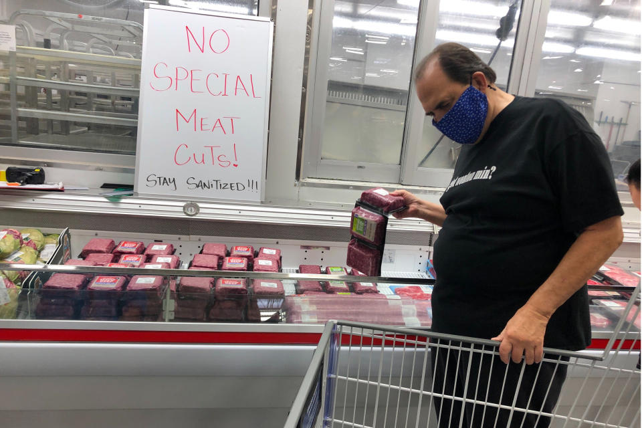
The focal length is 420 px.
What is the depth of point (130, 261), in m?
1.969
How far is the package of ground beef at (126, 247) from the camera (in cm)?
210.2
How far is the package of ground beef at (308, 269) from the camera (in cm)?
216.0
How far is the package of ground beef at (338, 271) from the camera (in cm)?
213.5
